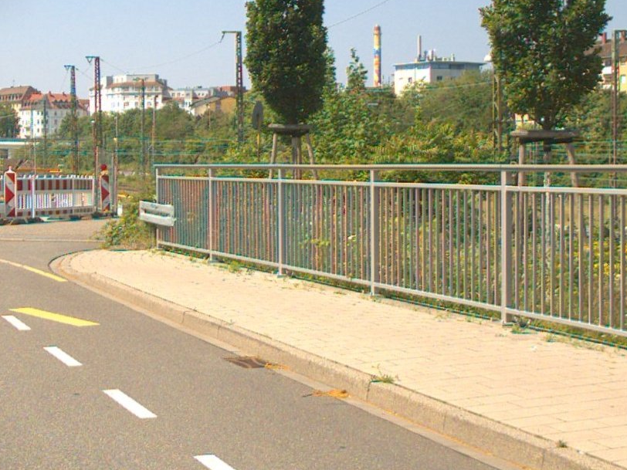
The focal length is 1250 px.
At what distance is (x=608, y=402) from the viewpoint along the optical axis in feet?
24.5

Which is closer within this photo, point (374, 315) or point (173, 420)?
point (173, 420)

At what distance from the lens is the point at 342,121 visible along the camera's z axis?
33.7 metres

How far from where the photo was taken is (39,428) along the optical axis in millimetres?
7318

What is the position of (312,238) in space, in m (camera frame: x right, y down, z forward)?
(-0.02, 0.03, 14.45)

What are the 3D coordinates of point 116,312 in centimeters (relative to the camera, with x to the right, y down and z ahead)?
(-203, 77, 1282)

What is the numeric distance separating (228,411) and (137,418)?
0.66 meters

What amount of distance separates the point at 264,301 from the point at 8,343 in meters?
2.86

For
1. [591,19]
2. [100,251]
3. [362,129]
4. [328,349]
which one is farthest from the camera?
[362,129]

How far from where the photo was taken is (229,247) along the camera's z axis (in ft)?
56.3

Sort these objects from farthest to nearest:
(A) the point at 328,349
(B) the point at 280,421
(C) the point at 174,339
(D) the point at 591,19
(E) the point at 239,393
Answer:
(D) the point at 591,19
(C) the point at 174,339
(A) the point at 328,349
(E) the point at 239,393
(B) the point at 280,421

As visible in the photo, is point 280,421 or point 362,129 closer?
point 280,421

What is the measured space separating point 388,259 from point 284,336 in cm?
297

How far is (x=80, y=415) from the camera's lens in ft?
25.1

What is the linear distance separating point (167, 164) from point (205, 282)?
769cm

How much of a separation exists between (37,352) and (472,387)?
3835mm

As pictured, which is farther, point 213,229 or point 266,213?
point 213,229

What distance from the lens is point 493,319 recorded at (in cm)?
1110

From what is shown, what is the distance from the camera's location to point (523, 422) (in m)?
7.07

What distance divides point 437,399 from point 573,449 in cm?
135

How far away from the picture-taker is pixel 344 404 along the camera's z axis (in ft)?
26.7

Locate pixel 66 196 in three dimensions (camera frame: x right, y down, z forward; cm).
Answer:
(-639, -93, 3177)

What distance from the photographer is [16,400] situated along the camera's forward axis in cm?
809
